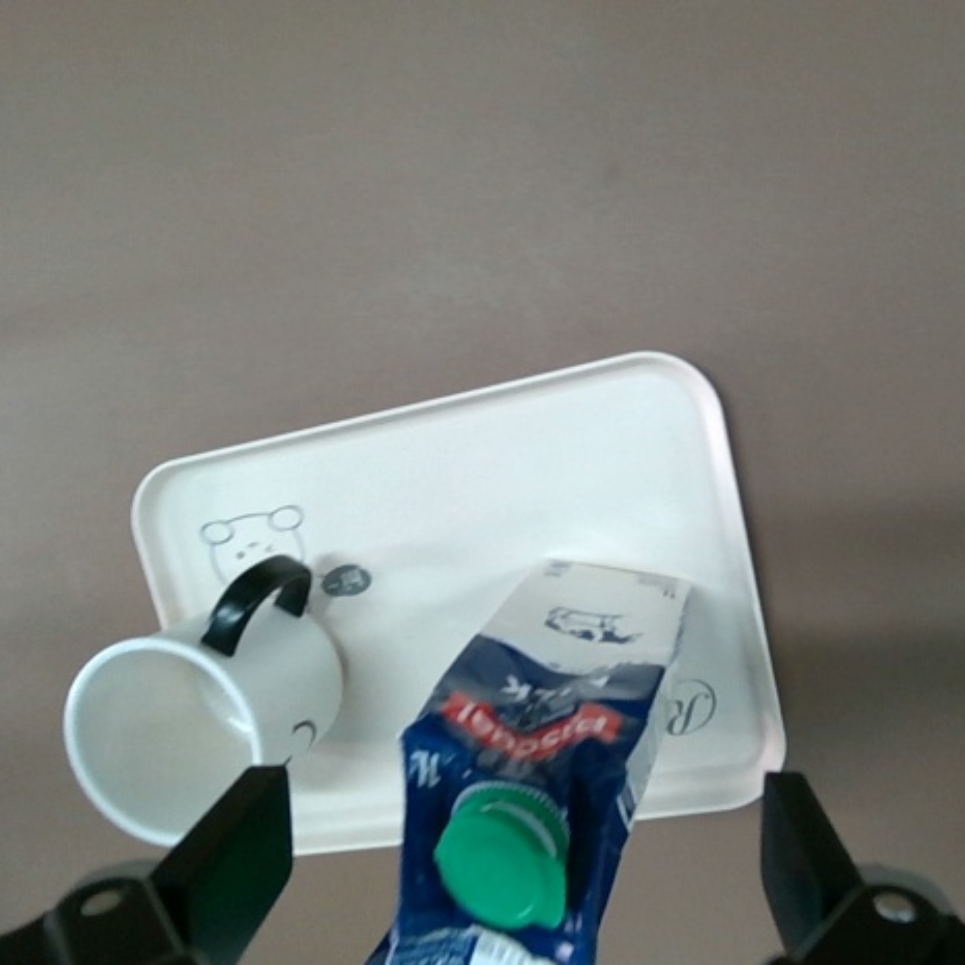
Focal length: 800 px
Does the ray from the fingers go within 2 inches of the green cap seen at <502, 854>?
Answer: yes
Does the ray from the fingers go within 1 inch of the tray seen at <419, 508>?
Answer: no
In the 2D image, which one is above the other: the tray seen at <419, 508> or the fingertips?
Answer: the tray seen at <419, 508>
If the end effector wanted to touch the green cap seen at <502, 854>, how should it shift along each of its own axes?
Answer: left by 9 millimetres, down by 28 millimetres, forward by 25 millimetres
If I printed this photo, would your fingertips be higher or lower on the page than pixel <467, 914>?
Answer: higher
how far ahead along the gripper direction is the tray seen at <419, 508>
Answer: 238 millimetres
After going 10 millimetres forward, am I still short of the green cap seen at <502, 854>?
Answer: yes
